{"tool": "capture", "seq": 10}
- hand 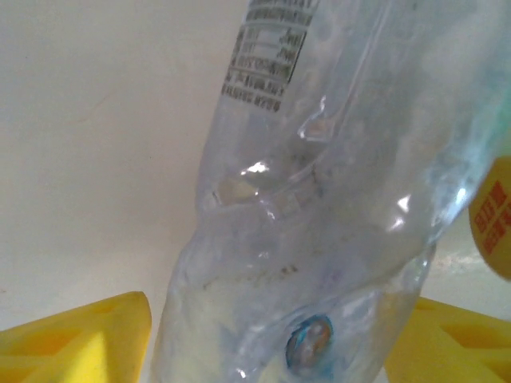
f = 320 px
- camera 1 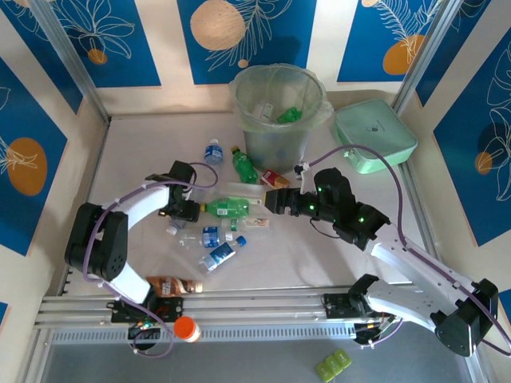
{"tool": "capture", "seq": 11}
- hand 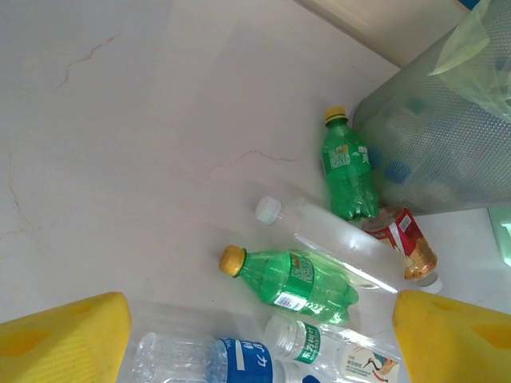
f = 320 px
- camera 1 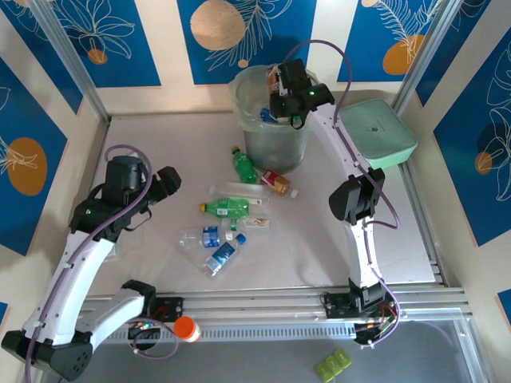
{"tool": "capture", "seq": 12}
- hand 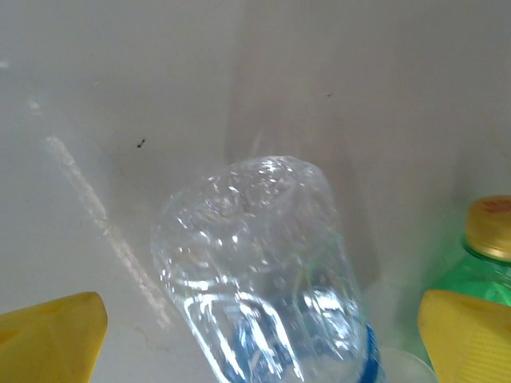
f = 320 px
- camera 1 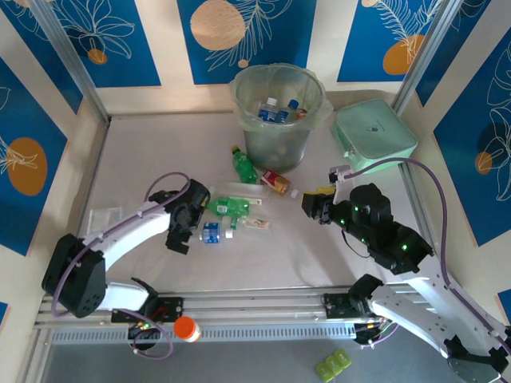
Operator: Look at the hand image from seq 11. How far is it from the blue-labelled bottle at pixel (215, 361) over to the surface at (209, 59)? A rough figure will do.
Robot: About 36 centimetres.
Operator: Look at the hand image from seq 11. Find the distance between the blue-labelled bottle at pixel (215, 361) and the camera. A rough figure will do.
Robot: Roughly 29 centimetres from the viewpoint.
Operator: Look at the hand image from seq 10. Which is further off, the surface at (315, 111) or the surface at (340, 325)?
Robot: The farther one is the surface at (315, 111).
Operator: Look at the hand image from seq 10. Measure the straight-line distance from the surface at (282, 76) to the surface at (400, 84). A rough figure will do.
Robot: ~3 centimetres
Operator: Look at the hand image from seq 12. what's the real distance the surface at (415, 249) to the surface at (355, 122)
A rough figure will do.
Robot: About 8 centimetres apart.
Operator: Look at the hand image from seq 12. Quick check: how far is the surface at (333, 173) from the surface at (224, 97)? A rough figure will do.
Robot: Estimated: 6 centimetres.
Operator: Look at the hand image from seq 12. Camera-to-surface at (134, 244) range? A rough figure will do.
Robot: I'd estimate 13 centimetres.
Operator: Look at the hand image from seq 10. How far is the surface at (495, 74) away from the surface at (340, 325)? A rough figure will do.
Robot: roughly 8 centimetres
